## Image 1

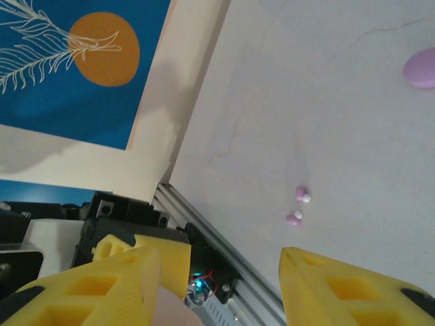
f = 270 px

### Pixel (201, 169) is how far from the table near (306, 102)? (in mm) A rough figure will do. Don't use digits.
Three hundred one millimetres

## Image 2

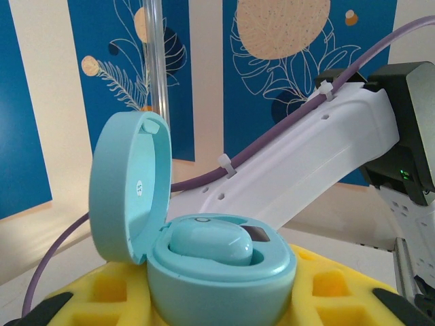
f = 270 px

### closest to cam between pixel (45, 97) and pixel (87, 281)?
Pixel (87, 281)

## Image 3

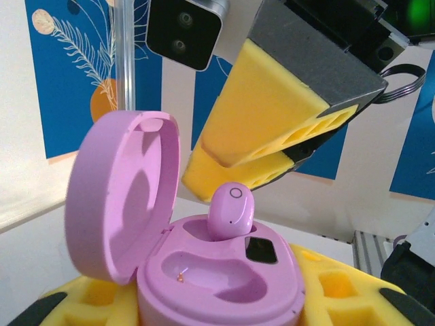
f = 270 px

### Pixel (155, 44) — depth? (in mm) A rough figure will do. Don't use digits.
One hundred sixty millimetres

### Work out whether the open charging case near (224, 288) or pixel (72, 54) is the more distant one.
Pixel (72, 54)

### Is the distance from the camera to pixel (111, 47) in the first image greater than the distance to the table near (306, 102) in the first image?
Yes

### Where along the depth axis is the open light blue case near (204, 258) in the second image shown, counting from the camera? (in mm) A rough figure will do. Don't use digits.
Sixty-eight millimetres

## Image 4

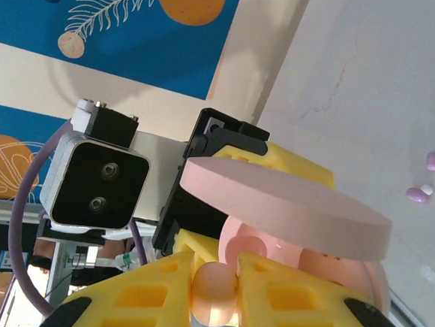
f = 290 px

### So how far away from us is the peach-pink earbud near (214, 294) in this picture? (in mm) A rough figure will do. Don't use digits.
Eighty-three millimetres

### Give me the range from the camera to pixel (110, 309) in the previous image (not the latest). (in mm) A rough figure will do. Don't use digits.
Fifty-nine millimetres

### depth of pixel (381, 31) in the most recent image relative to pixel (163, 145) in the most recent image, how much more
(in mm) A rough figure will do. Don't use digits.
Two hundred sixty-seven millimetres

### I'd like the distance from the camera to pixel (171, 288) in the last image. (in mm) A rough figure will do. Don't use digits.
Sixty-seven millimetres

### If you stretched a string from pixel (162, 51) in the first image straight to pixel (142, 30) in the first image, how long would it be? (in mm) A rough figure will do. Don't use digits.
Seventy millimetres

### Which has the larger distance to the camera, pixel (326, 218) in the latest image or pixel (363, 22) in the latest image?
Pixel (363, 22) in the latest image

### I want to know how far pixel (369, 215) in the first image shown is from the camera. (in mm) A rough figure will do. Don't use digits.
Three hundred thirty-three millimetres

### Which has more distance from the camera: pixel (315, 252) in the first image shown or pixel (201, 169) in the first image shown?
Pixel (201, 169) in the first image shown

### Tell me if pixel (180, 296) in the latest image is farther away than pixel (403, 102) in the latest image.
No

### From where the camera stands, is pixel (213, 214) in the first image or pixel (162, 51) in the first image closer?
Pixel (213, 214) in the first image

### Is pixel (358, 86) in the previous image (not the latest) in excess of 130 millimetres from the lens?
No

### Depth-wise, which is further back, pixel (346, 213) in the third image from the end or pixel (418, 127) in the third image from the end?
Pixel (346, 213) in the third image from the end

